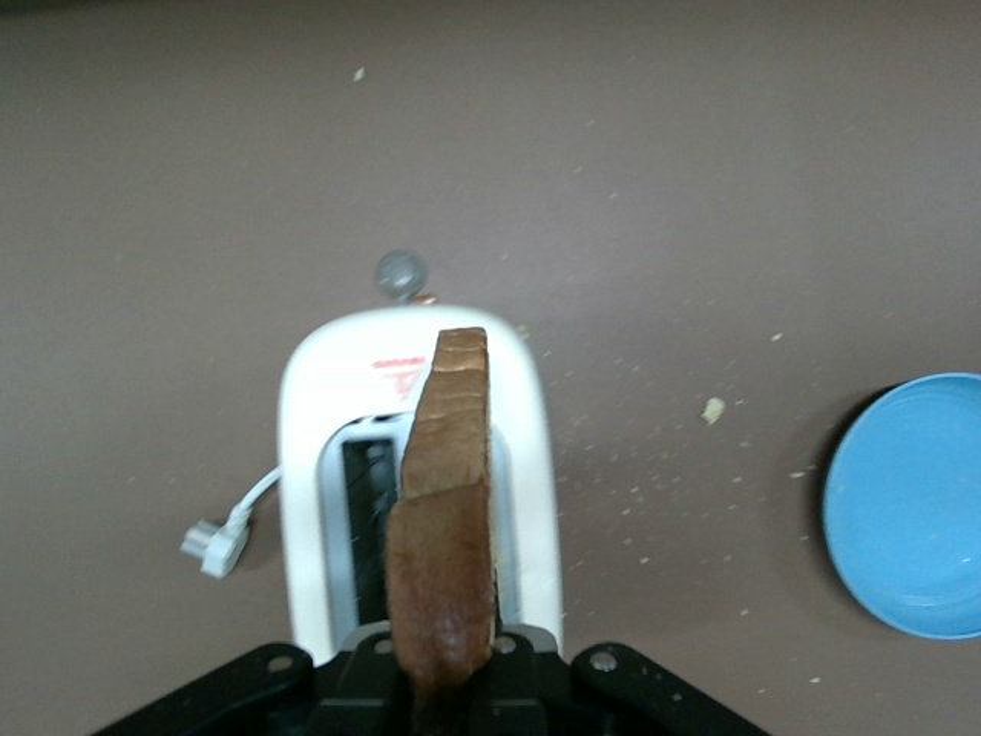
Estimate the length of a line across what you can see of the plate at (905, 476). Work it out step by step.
Actual span ≈ 18.1 cm
Opposite edges: (902, 385), (902, 629)
Span in the image = 629 − 385 = 244 px
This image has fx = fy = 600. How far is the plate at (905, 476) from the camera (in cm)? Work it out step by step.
Distance = focal length × actual span ÷ span in the image = 600 × 18.1 ÷ 244 = 44.5 cm
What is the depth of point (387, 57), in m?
0.43
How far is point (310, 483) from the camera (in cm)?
26.9
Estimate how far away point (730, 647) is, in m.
0.45
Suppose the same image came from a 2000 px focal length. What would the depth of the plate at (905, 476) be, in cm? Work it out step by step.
Distance = focal length × actual span ÷ span in the image = 2000 × 18.1 ÷ 244 = 148.4 cm
